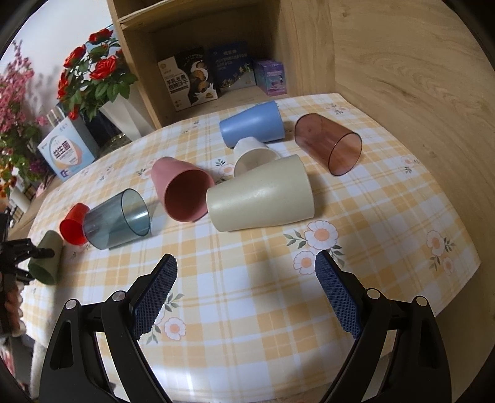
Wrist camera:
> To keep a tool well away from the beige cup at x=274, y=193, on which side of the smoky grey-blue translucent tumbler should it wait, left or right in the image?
left
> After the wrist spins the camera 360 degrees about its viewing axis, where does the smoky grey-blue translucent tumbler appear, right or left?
left
